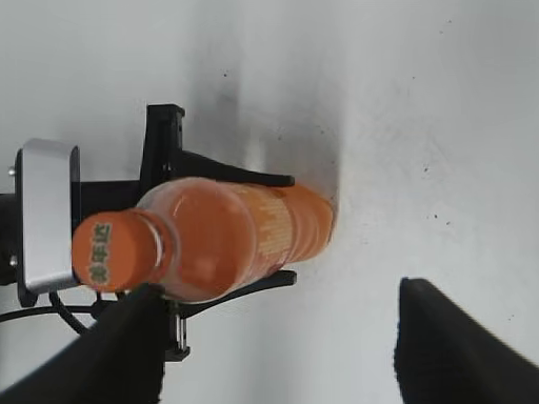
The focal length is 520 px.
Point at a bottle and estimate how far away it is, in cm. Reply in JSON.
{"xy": [200, 237], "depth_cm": 21.0}
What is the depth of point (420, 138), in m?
0.376
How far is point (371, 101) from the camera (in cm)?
38.6
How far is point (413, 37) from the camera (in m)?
0.373
